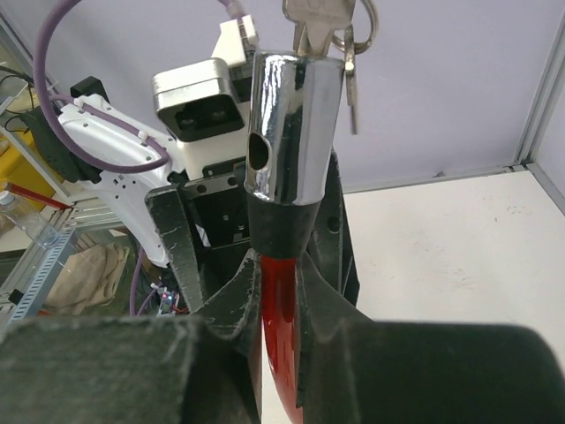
Which way should I jog the tool to line it up with the small silver key at column 316, row 18, left or right?
[a] left
[b] right
b
Tell me the along-axis distance from the gripper's tips to the small silver key at column 316, row 18.
[a] 1.2 centimeters
[b] 2.4 centimeters
b
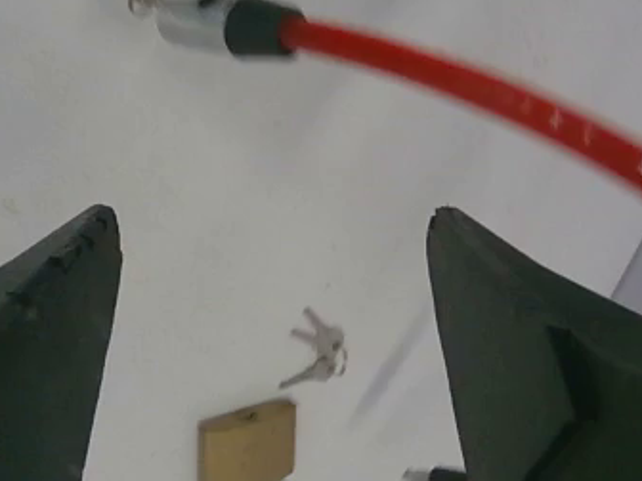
Which way should I jog the tool to line it up with the larger padlock, left or right?
[a] left
[b] right
a
Tell me the along-axis distance from the gripper's tips to the larger padlock.
[a] 5.7 centimeters
[b] 20.3 centimeters
[c] 10.8 centimeters
[d] 3.0 centimeters
a
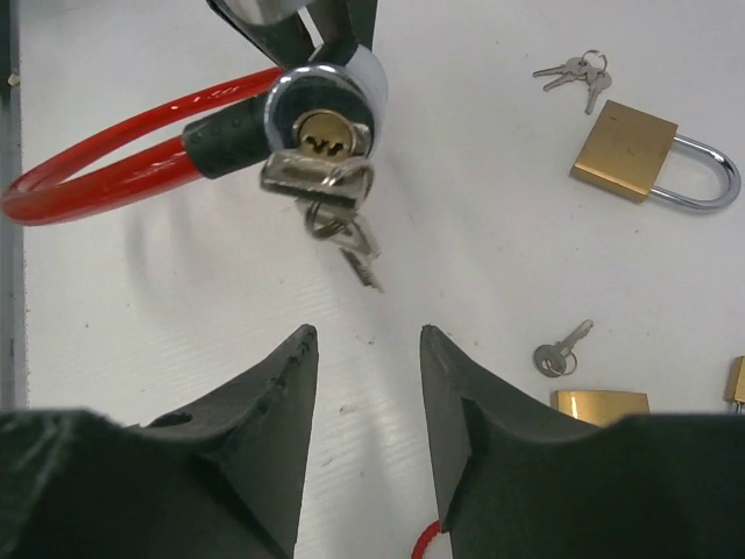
Which way should I jog the tool to line it up with the key at column 550, row 358, left or right?
[a] left
[b] right
b
Tell me the along-axis distance from the gripper's tips to the key at column 550, row 358.
[a] 8.7 centimeters
[b] 1.9 centimeters
[c] 3.1 centimeters
[d] 5.2 centimeters
d
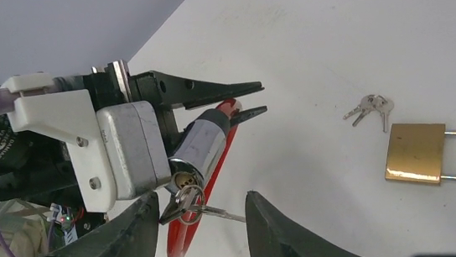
Which way should I jog the tool to line it up with the key at column 384, row 105, left or right?
[a] right
[b] left
a
Tell me the along-axis distance from the gripper's tips to the key at column 384, row 105.
[a] 99.7 centimeters
[b] 10.2 centimeters
[c] 46.6 centimeters
[d] 21.8 centimeters
d
